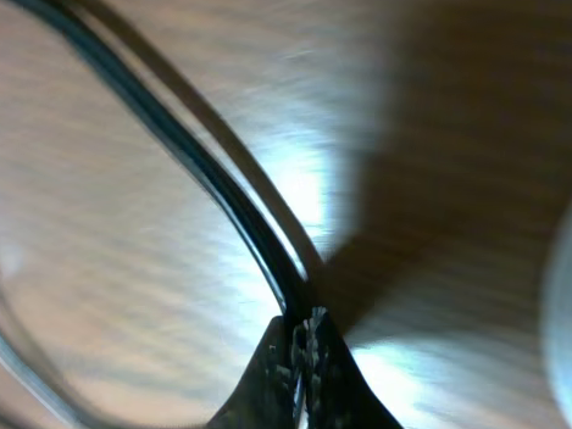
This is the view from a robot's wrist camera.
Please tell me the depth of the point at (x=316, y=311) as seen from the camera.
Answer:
9.0 cm
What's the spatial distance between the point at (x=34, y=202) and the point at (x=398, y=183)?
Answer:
9.6 cm
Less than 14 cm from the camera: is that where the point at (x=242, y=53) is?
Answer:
Yes
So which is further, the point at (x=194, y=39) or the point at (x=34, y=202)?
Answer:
The point at (x=34, y=202)
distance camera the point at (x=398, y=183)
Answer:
7.5 cm
